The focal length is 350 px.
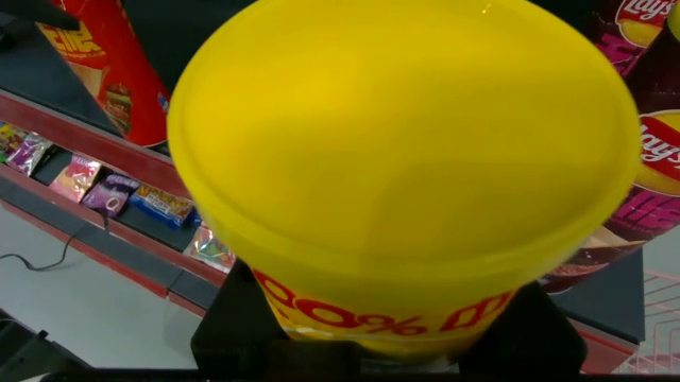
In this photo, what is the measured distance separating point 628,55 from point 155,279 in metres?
1.276

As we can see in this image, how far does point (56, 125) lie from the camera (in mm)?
424

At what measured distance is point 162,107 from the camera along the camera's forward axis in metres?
0.361

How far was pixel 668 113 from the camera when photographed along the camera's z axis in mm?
144

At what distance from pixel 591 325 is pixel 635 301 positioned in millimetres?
41

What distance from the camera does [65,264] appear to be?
1271 mm

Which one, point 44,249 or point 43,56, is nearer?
point 43,56

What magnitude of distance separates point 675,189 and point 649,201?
0.012 meters

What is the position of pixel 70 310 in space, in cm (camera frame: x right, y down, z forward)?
(-90.7, 40.5, 118.5)

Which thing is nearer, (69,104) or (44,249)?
(69,104)

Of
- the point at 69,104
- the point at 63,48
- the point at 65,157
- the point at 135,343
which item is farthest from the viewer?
the point at 135,343

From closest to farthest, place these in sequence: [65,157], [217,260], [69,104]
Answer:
[69,104]
[217,260]
[65,157]

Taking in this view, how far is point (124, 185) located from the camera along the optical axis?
0.857 m

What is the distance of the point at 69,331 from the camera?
1.149 metres

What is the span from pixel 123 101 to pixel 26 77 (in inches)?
10.12

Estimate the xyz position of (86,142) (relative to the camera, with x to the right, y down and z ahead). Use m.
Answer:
(-0.299, -0.059, 0.414)

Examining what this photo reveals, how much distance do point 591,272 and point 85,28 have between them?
1.356 ft

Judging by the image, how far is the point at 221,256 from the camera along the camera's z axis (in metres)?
0.747

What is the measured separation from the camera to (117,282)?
3.997 feet

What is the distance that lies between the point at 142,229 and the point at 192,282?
401 millimetres

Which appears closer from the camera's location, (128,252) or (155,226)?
(155,226)

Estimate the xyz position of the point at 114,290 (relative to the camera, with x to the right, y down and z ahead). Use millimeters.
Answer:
(-773, 343, 1206)

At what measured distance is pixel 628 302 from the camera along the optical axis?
0.267m
